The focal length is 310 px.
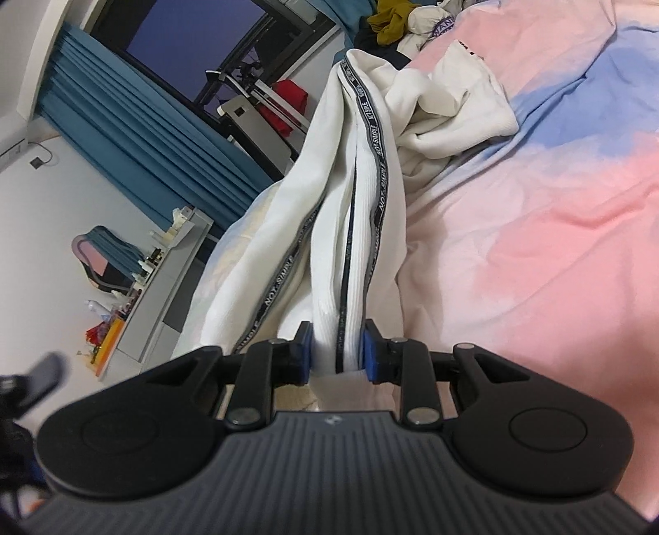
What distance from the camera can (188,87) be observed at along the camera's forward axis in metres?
1.751

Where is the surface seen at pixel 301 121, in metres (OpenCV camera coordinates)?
(-0.165, -0.674, 1.421)

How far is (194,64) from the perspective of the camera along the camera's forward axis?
64.50 inches

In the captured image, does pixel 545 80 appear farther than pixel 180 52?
No

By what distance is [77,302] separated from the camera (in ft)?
4.696

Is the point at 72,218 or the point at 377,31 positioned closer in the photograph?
the point at 377,31

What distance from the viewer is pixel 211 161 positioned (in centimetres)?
185.9

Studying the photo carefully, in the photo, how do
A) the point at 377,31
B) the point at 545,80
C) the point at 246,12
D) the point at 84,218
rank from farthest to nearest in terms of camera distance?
the point at 84,218, the point at 246,12, the point at 377,31, the point at 545,80

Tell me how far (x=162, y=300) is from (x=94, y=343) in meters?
0.474

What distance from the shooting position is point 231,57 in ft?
5.300

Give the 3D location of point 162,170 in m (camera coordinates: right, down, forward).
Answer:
(-1.255, -0.633, 1.925)

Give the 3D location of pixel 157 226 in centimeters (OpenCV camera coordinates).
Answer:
(-147.2, -25.1, 223.1)

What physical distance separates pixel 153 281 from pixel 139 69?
5.201 feet

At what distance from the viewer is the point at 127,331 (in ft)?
3.924

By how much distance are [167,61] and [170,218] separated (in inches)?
48.08

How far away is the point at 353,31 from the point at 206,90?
1135 mm

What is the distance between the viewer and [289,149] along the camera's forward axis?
140.6 cm

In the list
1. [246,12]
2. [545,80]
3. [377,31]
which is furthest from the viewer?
[246,12]

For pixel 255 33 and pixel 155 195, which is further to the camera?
pixel 155 195

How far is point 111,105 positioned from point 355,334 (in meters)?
2.462

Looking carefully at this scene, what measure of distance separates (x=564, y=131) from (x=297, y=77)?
1661 mm

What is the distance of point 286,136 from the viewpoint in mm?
1473

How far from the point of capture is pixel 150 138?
1.768 m
